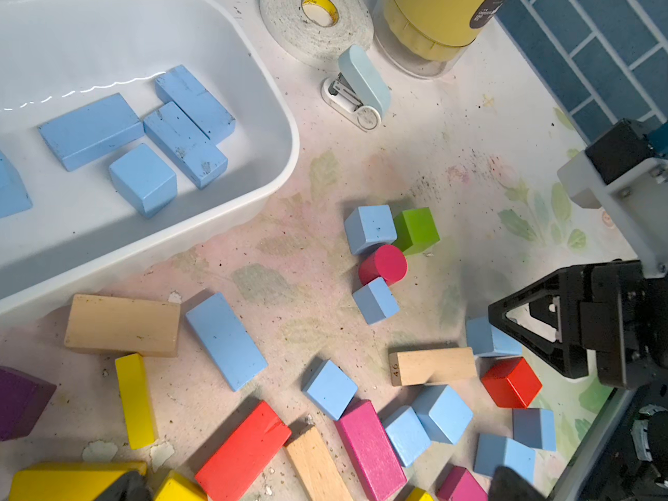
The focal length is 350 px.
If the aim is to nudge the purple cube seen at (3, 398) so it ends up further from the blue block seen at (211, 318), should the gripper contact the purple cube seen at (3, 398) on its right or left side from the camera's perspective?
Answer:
right
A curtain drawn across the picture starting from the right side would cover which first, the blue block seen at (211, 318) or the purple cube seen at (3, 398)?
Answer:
the blue block
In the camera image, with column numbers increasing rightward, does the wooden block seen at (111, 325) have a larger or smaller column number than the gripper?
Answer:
smaller
